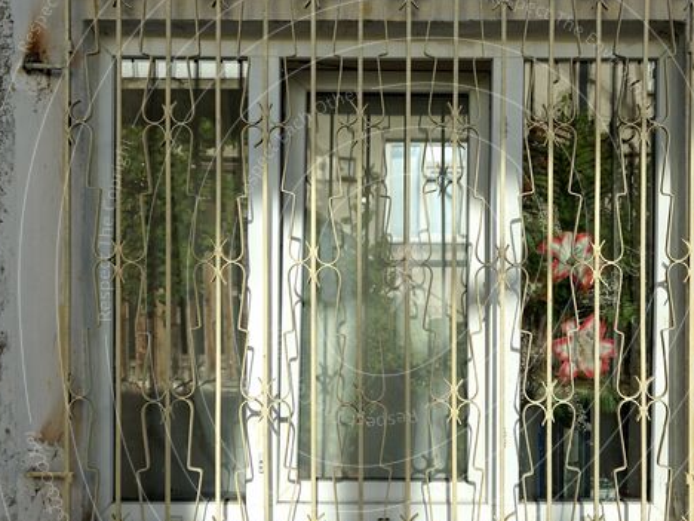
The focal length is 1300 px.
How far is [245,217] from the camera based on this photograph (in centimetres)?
407

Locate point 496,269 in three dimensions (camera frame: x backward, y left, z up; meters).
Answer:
(-4.02, -0.46, -0.03)

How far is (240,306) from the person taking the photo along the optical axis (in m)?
4.06

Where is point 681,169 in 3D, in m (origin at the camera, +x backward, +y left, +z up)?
(-4.06, -1.05, 0.29)

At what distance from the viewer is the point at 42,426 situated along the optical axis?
4.01 m

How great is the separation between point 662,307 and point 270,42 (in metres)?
1.47

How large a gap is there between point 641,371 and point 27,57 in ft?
6.96

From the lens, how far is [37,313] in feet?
13.2

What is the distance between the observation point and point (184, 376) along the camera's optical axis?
4.05 meters

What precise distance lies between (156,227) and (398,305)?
79 centimetres

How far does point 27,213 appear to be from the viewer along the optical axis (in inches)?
159

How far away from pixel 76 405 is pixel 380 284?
101 cm

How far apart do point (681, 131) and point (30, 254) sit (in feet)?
6.75

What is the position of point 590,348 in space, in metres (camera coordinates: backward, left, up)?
(-4.01, -0.76, -0.27)

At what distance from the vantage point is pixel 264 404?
3992 mm

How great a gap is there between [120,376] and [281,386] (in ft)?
1.63

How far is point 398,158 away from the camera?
408 cm

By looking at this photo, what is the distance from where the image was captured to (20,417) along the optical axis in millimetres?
4012
